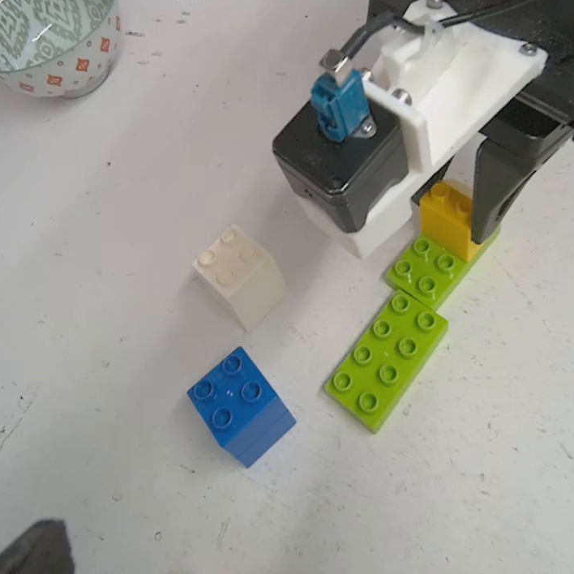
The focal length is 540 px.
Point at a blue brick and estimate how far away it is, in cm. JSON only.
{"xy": [242, 404], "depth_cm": 23.8}
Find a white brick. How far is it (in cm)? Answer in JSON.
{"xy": [239, 275], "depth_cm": 27.4}
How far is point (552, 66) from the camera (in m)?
0.200
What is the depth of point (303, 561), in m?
0.233
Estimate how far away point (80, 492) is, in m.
0.266
